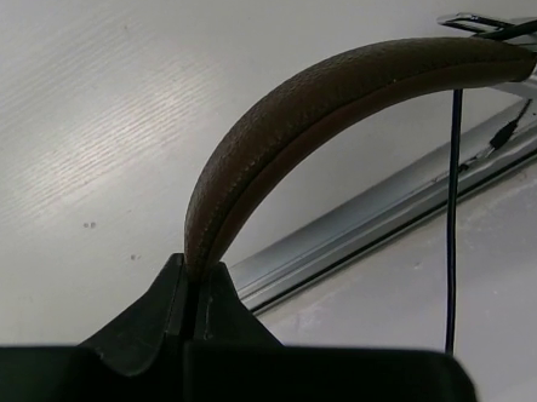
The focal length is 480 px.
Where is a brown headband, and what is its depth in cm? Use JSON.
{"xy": [348, 87], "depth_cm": 10.7}
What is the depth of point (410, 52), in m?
0.111
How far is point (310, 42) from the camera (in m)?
0.326
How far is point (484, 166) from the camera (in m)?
0.339
